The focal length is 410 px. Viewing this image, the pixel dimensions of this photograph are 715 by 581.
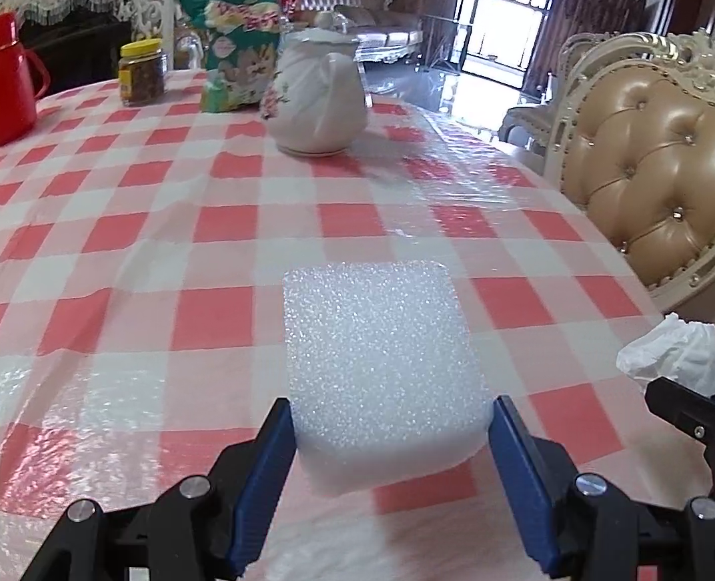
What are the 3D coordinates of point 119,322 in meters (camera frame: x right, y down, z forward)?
(-0.167, 0.021, 0.253)

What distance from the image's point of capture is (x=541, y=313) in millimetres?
303

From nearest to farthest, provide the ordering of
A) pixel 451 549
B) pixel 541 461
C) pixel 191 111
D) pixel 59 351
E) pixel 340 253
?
pixel 541 461
pixel 451 549
pixel 59 351
pixel 340 253
pixel 191 111

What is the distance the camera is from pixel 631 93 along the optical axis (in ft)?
1.835

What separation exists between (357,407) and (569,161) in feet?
2.635

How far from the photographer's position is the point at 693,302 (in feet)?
1.513

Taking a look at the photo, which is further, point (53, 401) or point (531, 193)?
point (531, 193)

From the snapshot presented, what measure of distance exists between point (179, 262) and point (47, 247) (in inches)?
5.98

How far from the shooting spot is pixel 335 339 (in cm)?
12.6

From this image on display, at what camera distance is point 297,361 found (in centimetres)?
12.1

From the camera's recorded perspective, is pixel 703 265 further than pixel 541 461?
Yes

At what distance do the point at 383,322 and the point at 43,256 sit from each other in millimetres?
342

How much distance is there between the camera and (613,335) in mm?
291

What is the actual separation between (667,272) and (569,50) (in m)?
2.269

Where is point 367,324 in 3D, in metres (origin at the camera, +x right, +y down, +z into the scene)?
(0.003, 0.011, 0.130)

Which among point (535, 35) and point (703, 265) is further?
point (535, 35)

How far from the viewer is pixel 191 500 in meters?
0.070

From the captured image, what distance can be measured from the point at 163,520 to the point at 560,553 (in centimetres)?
7.5

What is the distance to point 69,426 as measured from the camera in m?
0.189

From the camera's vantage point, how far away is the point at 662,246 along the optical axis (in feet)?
1.685

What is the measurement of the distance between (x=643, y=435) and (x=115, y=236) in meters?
0.453

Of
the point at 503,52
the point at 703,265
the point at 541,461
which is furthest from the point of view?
the point at 503,52

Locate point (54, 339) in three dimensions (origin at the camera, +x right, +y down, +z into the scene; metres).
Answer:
(-0.218, 0.032, 0.233)
